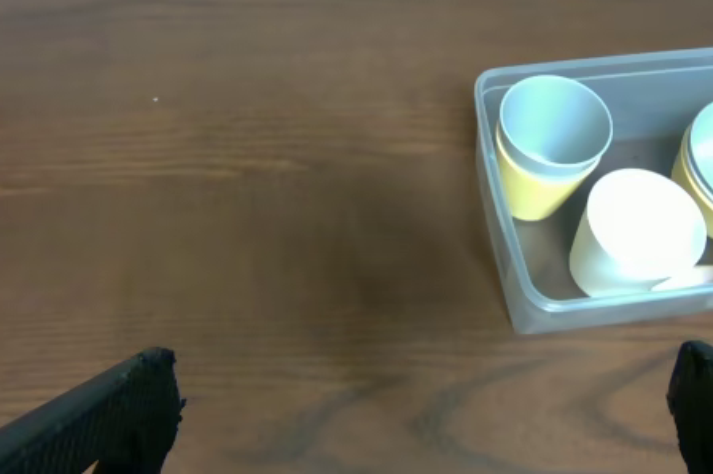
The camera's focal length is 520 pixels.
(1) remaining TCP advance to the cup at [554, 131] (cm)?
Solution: ~29.0 centimetres
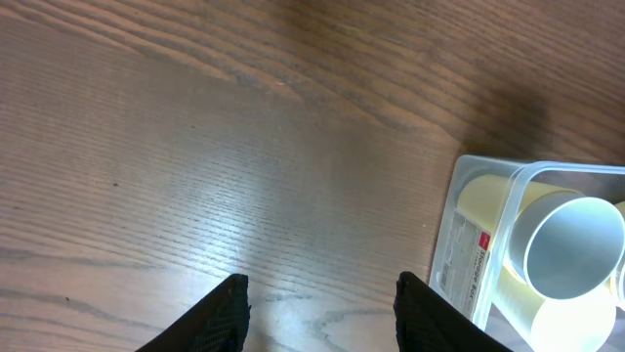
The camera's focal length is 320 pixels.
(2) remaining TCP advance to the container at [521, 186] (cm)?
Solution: ~11.1 centimetres
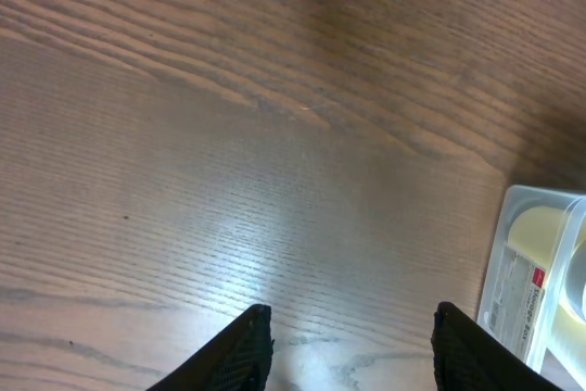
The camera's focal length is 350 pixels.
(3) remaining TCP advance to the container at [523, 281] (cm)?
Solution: ~13.6 centimetres
